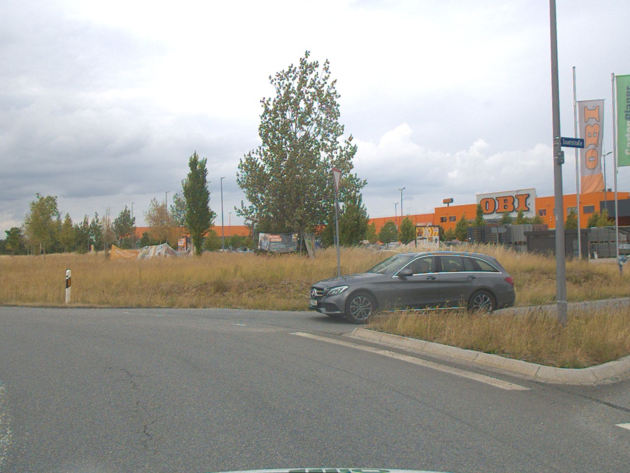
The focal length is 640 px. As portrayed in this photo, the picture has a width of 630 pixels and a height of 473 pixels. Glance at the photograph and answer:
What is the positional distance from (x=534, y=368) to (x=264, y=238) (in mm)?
27632

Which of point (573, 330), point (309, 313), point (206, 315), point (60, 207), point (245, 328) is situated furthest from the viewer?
point (60, 207)

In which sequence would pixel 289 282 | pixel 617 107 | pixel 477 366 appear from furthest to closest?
pixel 617 107, pixel 289 282, pixel 477 366

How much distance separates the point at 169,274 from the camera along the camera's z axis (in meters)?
22.3

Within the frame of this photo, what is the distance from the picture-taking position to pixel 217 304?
16.9 meters

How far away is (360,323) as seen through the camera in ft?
42.9

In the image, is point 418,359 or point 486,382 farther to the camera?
point 418,359

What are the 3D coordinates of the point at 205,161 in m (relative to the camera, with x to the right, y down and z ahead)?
(-7.00, -4.55, 40.41)

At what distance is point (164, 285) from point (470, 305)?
41.3ft

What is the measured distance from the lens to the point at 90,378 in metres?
7.40

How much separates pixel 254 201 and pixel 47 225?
28.1 metres

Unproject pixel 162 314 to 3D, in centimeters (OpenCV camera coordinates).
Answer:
(-358, 174, 1484)

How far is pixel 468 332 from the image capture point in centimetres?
956

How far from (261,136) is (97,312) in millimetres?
19743

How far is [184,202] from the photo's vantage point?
1836 inches

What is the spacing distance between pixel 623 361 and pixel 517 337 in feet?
4.74

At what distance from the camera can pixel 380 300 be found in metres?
13.3

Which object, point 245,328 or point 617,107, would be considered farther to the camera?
point 617,107

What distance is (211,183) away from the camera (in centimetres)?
4672

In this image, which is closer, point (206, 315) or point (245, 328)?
point (245, 328)

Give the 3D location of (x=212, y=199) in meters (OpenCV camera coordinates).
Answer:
(-6.51, -2.22, 40.14)

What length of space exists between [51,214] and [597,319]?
50081 mm

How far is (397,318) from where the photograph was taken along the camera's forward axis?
10925mm
